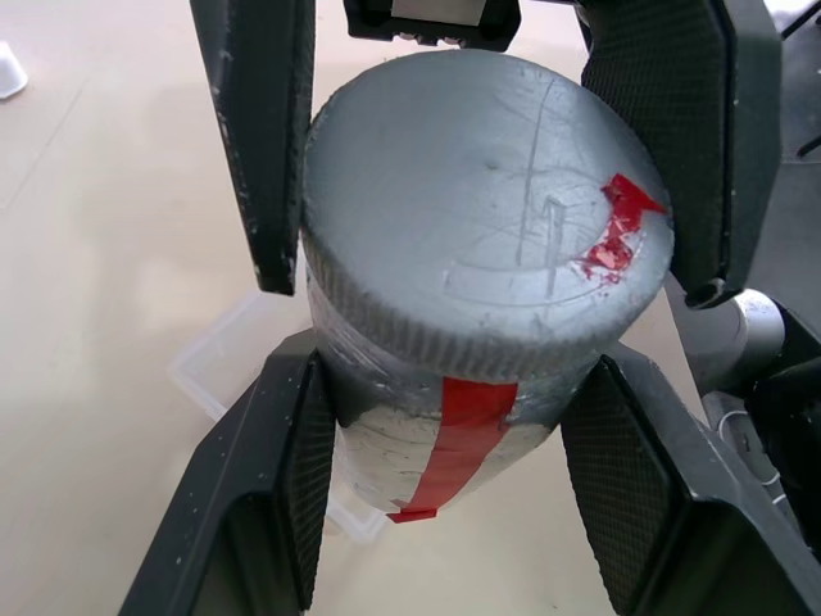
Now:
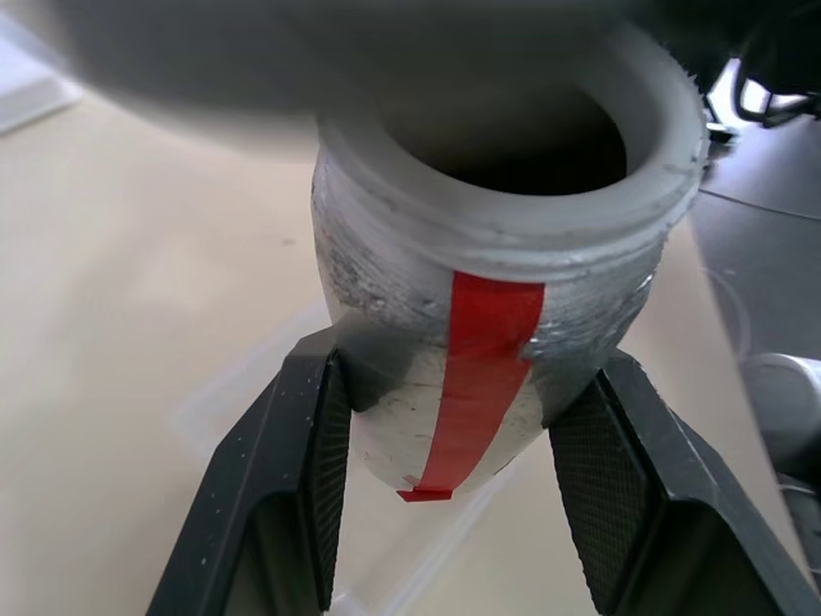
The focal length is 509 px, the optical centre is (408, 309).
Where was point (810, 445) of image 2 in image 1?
[741, 367]
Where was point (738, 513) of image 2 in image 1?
on the gripper
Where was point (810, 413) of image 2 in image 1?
[740, 335]
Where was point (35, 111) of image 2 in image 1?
out of view
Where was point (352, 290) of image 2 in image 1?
moved
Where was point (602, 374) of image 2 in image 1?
on the gripper
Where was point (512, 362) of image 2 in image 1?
on the gripper
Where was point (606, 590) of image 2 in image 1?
on the gripper
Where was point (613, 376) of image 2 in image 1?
on the gripper
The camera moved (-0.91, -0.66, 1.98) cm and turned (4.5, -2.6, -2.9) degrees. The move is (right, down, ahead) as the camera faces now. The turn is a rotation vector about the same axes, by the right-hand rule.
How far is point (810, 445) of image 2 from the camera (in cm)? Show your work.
Match in image 1: (741, 367)
Lens distortion: too large to triangulate
Depth ≈ 32.3 cm
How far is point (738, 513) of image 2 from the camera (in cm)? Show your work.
Match in image 1: it moves with the camera, so can't triangulate
Depth ≈ 5.9 cm
